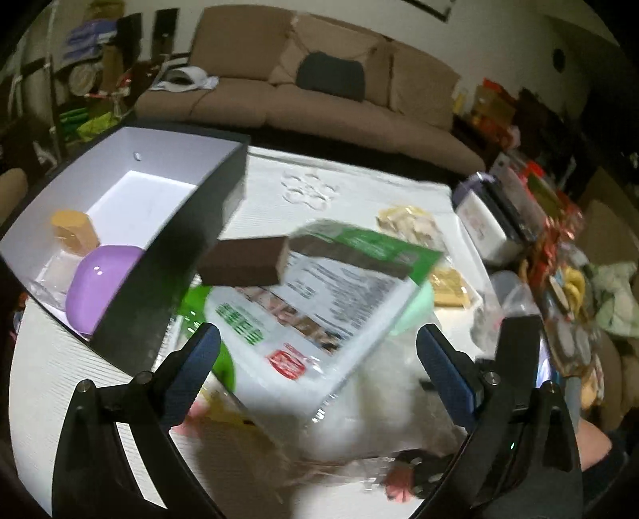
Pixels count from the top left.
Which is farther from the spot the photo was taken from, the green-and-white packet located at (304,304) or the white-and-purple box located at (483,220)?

the white-and-purple box

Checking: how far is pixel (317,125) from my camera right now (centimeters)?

92.5 centimeters

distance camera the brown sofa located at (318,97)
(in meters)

1.044 meters

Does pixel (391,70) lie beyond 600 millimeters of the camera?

yes

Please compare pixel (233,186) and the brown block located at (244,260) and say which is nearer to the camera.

the brown block located at (244,260)

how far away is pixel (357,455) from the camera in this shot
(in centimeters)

19.2 centimeters

